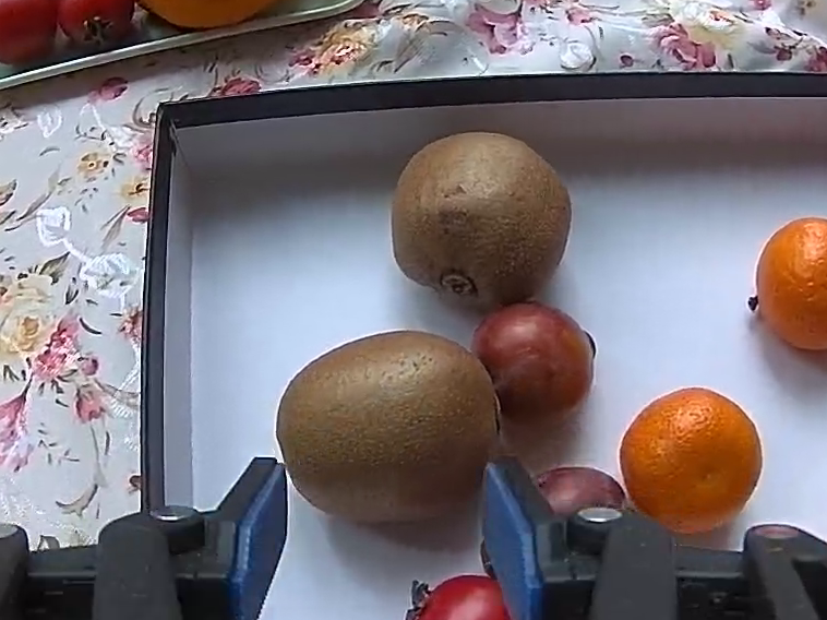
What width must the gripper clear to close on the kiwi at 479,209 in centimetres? For the kiwi at 479,209, the width is 5.1 cm.
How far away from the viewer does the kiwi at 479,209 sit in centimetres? Seen from the camera, the kiwi at 479,209 lies at a depth of 22.1 cm.
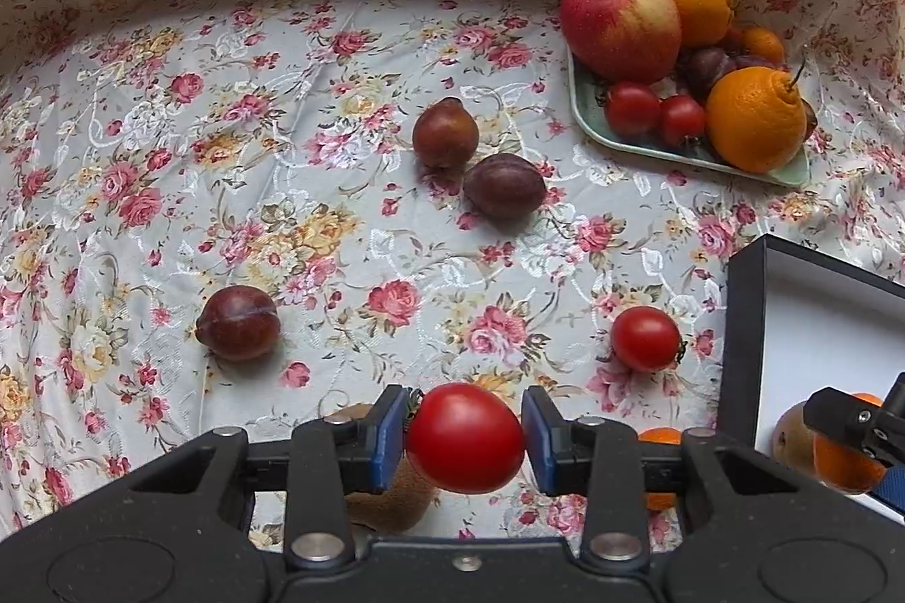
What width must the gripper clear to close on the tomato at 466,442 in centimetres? For the tomato at 466,442, the width is 3.2 cm.
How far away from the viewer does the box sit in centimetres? Seen from the camera, the box lies at a depth of 26.9 cm.
